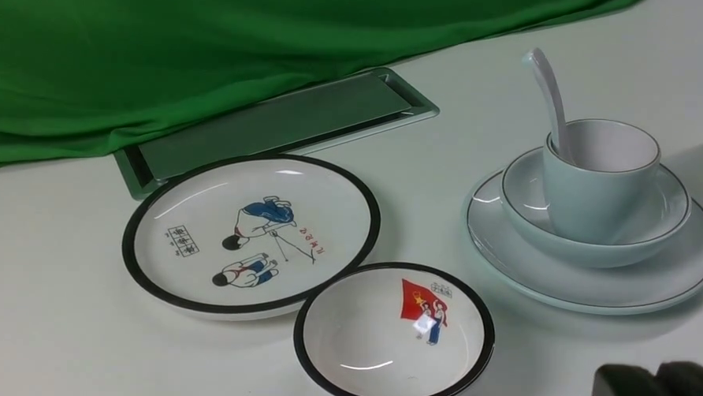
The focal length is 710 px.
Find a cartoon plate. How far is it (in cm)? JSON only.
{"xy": [259, 226], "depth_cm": 56.4}
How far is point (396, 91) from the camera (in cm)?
73.7
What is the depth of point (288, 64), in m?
0.739
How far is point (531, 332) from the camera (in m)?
0.477
